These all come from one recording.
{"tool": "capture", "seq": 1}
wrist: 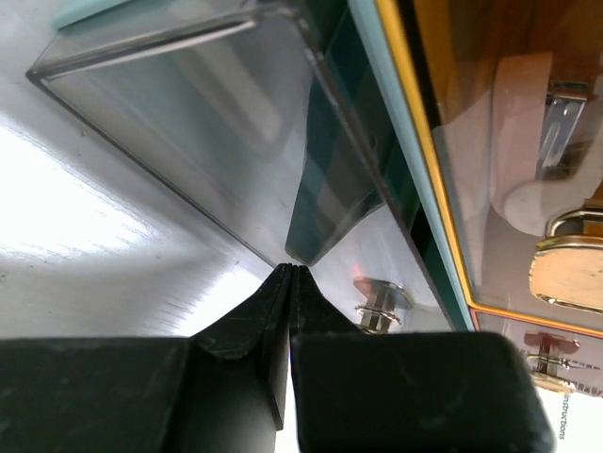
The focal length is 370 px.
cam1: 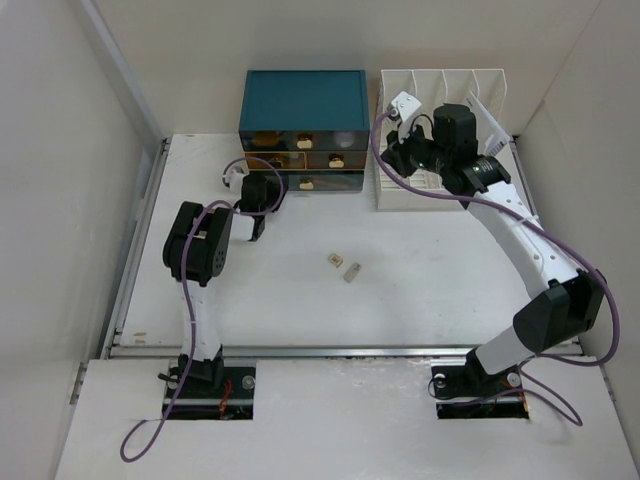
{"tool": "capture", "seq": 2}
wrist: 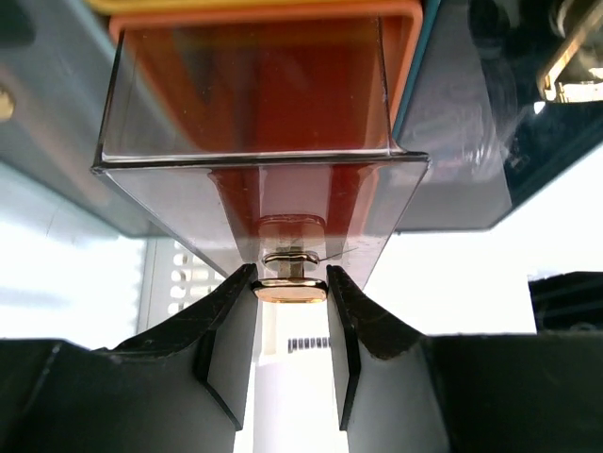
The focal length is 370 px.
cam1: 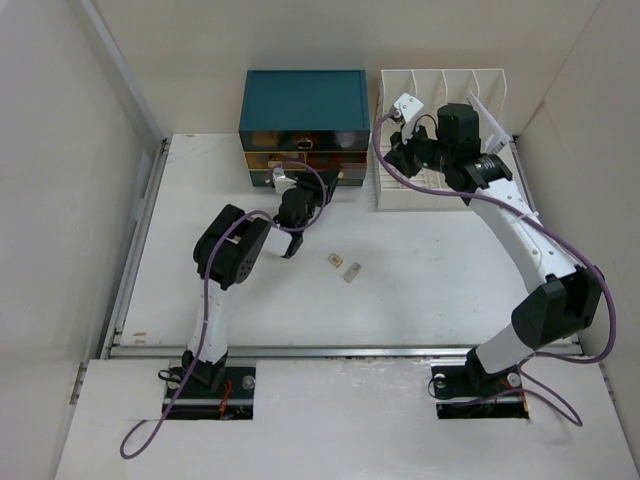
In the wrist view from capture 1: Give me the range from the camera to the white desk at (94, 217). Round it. 11 cm
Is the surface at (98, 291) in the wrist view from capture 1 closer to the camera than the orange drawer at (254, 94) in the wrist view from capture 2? Nope
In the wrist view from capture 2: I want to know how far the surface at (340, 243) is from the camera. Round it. 12 cm
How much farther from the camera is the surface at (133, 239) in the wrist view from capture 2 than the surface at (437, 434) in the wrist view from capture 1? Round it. 21 cm
